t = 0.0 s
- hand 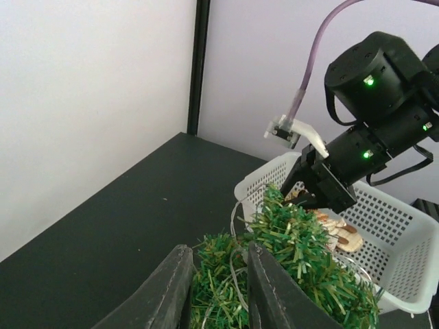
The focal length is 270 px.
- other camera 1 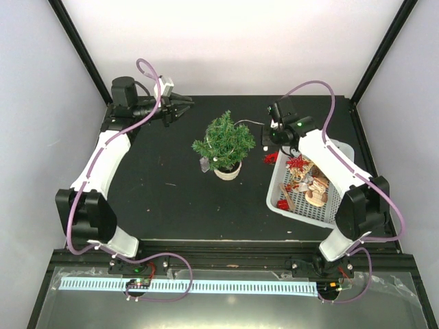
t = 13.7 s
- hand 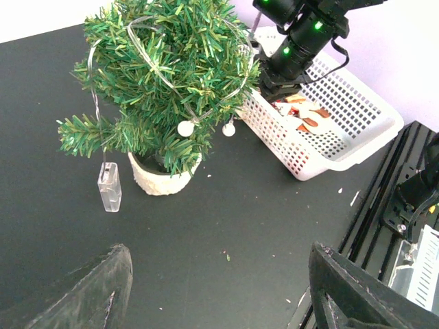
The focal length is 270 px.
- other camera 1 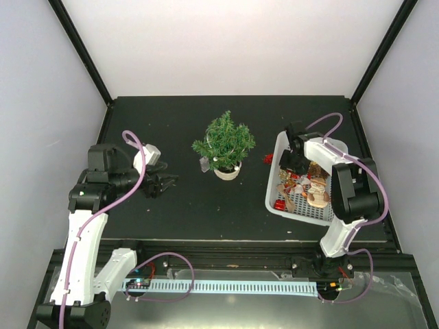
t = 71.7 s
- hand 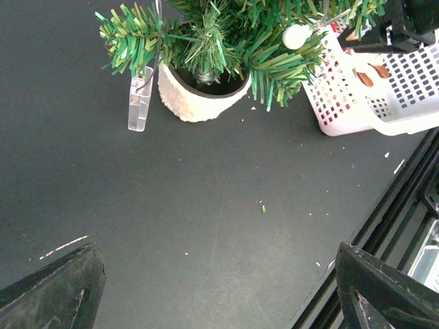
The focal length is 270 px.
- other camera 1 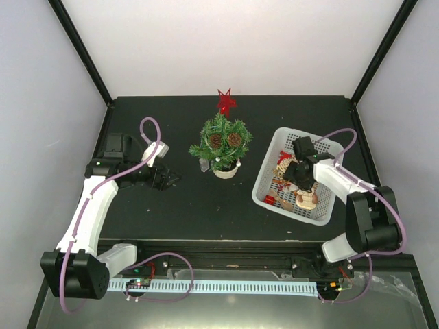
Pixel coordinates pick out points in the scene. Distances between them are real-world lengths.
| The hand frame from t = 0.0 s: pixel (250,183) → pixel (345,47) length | 43 centimeters. |
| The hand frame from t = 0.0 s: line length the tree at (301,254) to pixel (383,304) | 31 centimeters. |
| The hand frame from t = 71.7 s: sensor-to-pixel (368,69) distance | 46 centimeters. |
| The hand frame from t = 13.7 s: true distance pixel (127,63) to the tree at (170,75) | 4 centimeters. |
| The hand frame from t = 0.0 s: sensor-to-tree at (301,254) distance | 20 centimeters. |
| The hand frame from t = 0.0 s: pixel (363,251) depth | 56 centimeters. |
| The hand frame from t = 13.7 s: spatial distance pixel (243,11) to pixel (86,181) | 75 centimeters. |
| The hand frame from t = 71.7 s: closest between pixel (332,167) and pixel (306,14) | Pixel (306,14). |
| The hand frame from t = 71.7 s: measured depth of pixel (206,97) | 27 centimeters. |
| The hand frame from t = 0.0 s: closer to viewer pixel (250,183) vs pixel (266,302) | Pixel (266,302). |
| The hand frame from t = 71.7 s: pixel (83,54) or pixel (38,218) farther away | Pixel (83,54). |
